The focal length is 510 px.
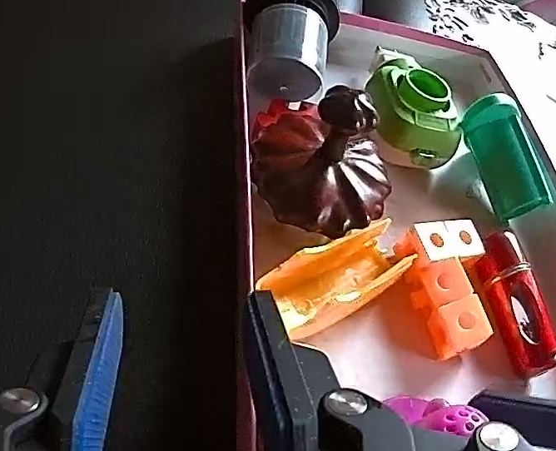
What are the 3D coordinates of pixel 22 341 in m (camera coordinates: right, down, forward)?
(-0.094, 0.046, 0.173)

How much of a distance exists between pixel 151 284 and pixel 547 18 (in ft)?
2.19

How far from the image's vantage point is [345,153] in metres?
0.22

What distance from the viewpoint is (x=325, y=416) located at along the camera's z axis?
0.268 ft

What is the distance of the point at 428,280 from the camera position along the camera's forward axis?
0.712 ft

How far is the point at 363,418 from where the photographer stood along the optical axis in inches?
3.15

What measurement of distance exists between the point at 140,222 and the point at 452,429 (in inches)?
6.01

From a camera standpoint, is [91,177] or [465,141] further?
[465,141]

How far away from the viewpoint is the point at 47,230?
0.664 ft

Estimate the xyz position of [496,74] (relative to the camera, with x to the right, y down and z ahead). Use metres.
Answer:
(0.158, -0.100, 0.327)

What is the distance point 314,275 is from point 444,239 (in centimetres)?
6.8

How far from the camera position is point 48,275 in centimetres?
19.1

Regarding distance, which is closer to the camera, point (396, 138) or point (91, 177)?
point (91, 177)

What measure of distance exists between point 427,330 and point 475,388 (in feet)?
0.12

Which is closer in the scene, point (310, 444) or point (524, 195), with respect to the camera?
point (310, 444)

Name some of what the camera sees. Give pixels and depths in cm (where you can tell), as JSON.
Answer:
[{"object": "red bottle", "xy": [516, 307], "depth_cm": 22.0}, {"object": "grey cup", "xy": [288, 37], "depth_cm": 25.1}, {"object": "purple bumpy toy", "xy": [434, 415], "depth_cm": 16.2}, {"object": "pink-rimmed white tray", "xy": [250, 211]}, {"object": "brown pumpkin", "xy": [317, 178], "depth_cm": 20.7}, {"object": "green cylinder", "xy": [508, 161], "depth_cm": 25.7}]

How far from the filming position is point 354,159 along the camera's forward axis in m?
0.22

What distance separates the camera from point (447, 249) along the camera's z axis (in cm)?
22.3
